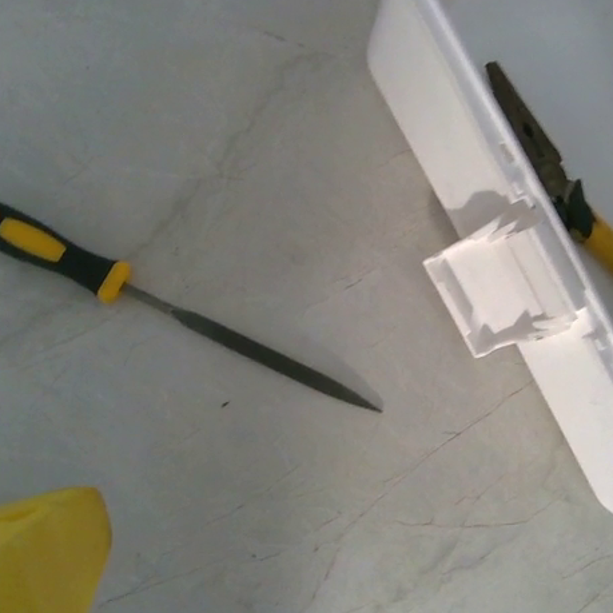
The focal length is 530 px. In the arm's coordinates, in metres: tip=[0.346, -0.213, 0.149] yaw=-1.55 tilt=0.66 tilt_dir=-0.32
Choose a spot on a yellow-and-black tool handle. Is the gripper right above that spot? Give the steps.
Yellow-and-black tool handle: pixel (18, 235)
Spot straight below the gripper: (293, 452)
Error right in the picture ≈ -0.101 m
Error up in the picture ≈ 0.080 m
Picture right, in the arm's axes = (cos(yaw), sin(yaw)) = (cos(-1.55), sin(-1.55)) = (0.021, -1.000)
Picture up, in the arm's axes = (-sin(yaw), cos(yaw)) = (1.000, 0.021)
Move = error right × picture right + error up × picture up = -0.101 × (0.021, -1.000) + 0.080 × (1.000, 0.021) = (0.078, 0.103) m
Goal = tip + move = (0.346, -0.213) + (0.078, 0.103) = (0.424, -0.110) m
Length of the move = √(0.078² + 0.103²) = 0.129 m
Lined up (within 0.02 m)? 0.129 ≥ 0.02, so no
